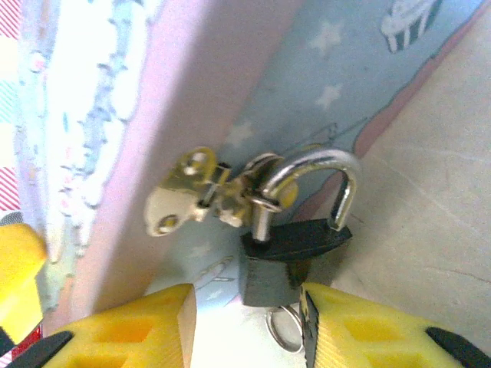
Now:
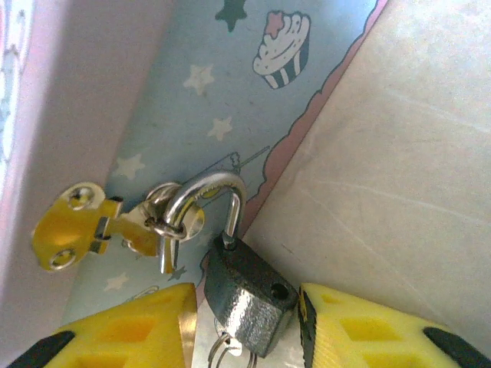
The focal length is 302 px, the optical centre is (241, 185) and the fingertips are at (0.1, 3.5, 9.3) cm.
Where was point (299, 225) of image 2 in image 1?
[373, 194]
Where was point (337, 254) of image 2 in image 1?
[415, 223]
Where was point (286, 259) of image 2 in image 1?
[355, 229]
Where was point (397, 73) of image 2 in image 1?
out of view
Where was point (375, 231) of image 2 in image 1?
[461, 197]
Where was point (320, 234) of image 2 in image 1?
[397, 203]
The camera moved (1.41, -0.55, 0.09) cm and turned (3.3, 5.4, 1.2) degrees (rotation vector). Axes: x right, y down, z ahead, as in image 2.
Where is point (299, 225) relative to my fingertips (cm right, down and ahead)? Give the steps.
Same point in image 1: (373, 194)
Lens distortion: small
Without the rotation = (373, 194) rotated by (-3.3, -5.4, -1.2) degrees = (341, 208)
Shift in x = 341 - 299 = 42 px
Pixels from centre = 341 - 241 = 100 px
Depth = (focal length * move right - pixels from centre * move ahead) / shift = (302 * 1.41 - 100 * 0.09) / 42 = (425.82 - 9) / 42 = 416.82 / 42 = 9.9 cm
Right of the camera = (x - centre x) * depth / focal length = (299 - 241) * 9.9 / 302 = 1.9 cm
Down from the camera = (y - centre y) * depth / focal length = (225 - 185) * 9.9 / 302 = 1.3 cm
From the fingertips = (right, down, depth) - fingertips = (1.9, 1.3, 9.9) - (0.1, 3.5, 9.3) = (1.8, -2.2, 0.6) cm
Between the fingers? no
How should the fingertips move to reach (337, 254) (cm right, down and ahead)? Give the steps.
Same point in image 1: (415, 223)
Lens distortion: small
Without the rotation = (415, 223) rotated by (-3.3, -5.4, -1.2) degrees = (381, 235)
Shift in x = 381 - 337 = 44 px
Pixels from centre = 381 - 241 = 140 px
Depth = (focal length * move right - pixels from centre * move ahead) / shift = (302 * 1.41 - 140 * 0.09) / 44 = (425.82 - 12.6) / 44 = 413.22 / 44 = 9.4 cm
Right of the camera = (x - centre x) * depth / focal length = (337 - 241) * 9.4 / 302 = 3.0 cm
Down from the camera = (y - centre y) * depth / focal length = (254 - 185) * 9.4 / 302 = 2.1 cm
From the fingertips = (right, down, depth) - fingertips = (3.0, 2.1, 9.4) - (0.1, 3.5, 9.3) = (2.9, -1.4, 0.1) cm
Between the fingers? maybe
